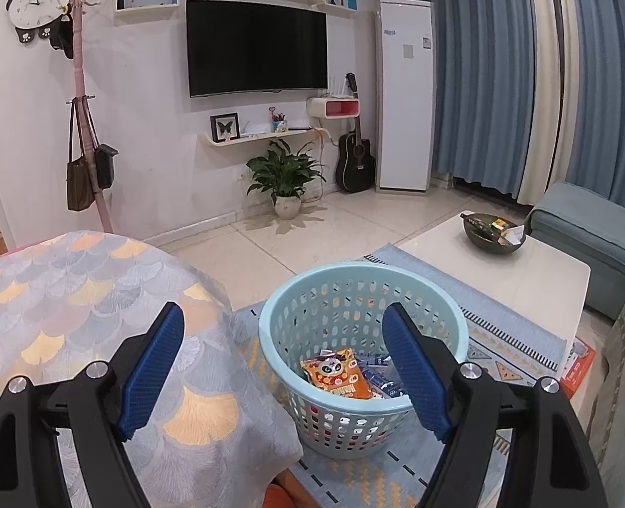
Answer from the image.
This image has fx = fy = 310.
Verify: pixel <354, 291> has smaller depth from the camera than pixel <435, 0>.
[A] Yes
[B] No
[A] Yes
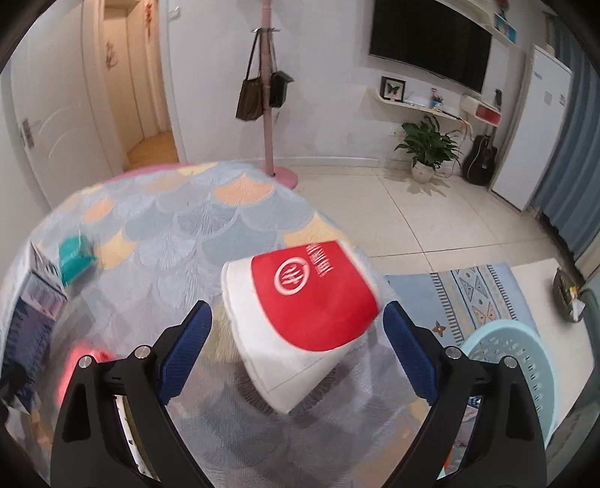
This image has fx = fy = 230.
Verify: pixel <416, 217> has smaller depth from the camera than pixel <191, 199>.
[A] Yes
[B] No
[B] No
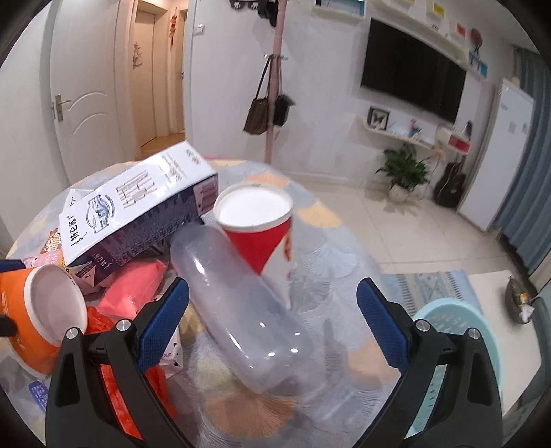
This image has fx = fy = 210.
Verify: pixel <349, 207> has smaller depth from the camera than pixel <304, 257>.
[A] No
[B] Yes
[A] No
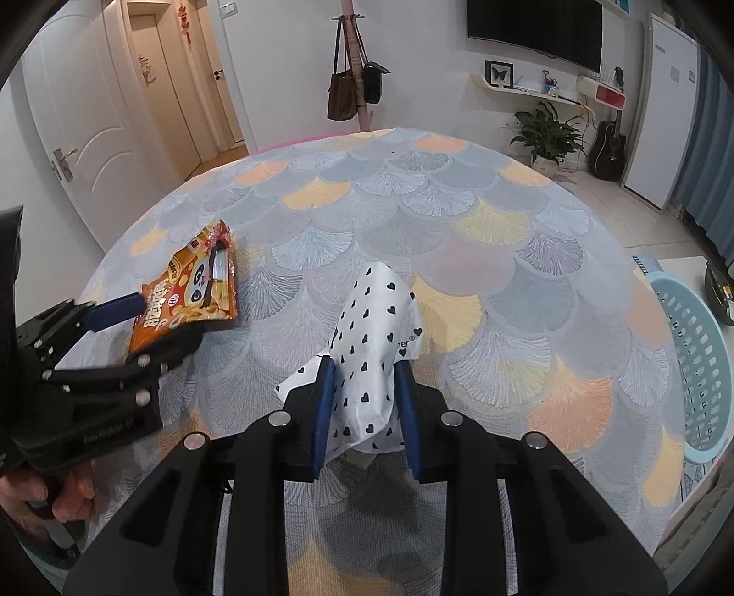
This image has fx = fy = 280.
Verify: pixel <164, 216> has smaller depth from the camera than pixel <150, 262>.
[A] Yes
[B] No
[B] No
